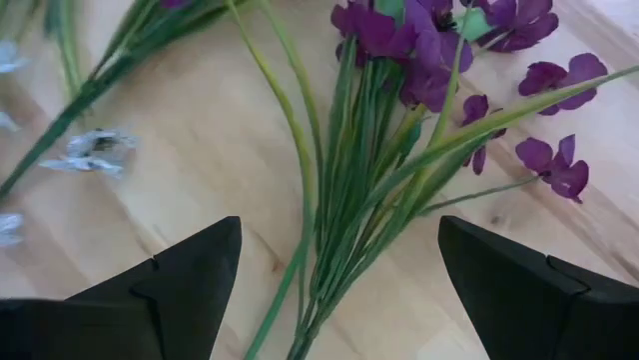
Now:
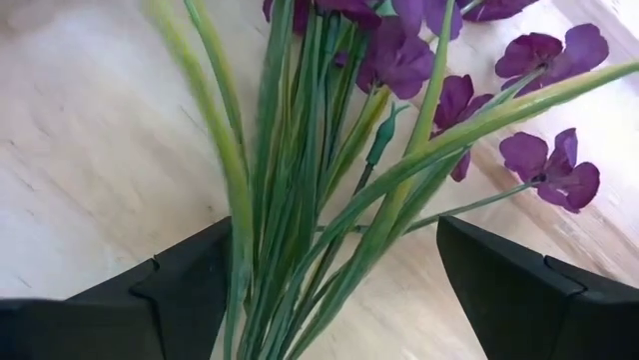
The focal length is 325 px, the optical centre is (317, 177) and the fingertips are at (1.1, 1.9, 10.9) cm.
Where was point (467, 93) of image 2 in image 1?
[484, 107]
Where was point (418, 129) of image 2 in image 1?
[438, 131]
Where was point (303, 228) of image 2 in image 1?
[356, 200]
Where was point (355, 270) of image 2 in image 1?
[383, 240]
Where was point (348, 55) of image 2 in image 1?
[393, 83]
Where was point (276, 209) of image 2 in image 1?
[339, 185]
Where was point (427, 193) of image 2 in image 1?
[444, 179]
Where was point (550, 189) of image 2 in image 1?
[556, 183]
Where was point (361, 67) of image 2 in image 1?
[401, 91]
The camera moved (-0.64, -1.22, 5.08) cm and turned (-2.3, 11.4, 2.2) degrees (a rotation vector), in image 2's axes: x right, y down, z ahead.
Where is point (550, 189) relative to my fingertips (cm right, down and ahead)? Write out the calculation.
In image 1: (556, 183)
Lens distortion: small
Corrected for the turn = (556, 183) rotated by (2.3, -11.4, -2.2) degrees = (468, 163)
Shift in x = 468 - 550 = -82 px
Pixels from centre = 468 - 317 = 151 px
Depth = (focal length * move right - pixels from centre * move ahead) / shift = (325 * (-0.64) - 151 * 5.08) / (-82) = (-208 - 767.08) / (-82) = -975.08 / (-82) = 11.9 cm
Right of the camera ~ 8.7 cm
Down from the camera ~ 0.5 cm
From the fingertips = (right, down, depth) - fingertips = (8.7, 0.5, 11.9) - (1.1, 1.9, 10.9) = (7.6, -1.4, 1.0) cm
Would closing now pinch that exact spot? no
